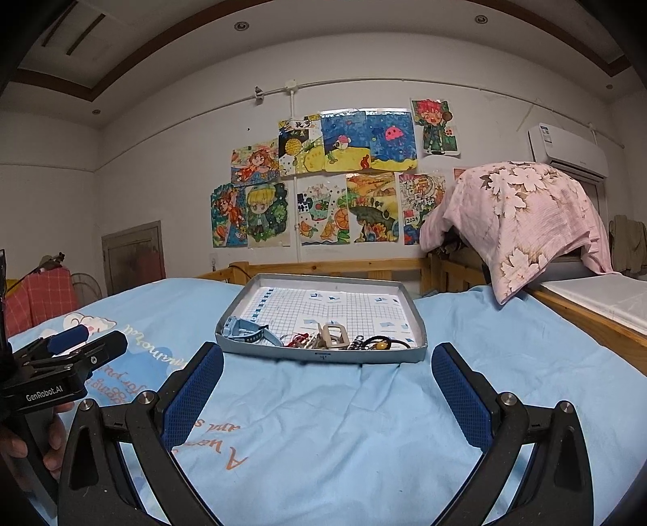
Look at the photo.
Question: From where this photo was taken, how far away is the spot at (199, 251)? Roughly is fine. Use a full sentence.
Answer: The distance between the lens and the spot at (199, 251) is 144 centimetres.

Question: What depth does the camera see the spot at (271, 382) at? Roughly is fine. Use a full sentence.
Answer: Looking through the camera, the spot at (271, 382) is about 33 centimetres away.

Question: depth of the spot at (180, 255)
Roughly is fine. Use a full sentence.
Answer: The depth at the spot at (180, 255) is 147 centimetres.

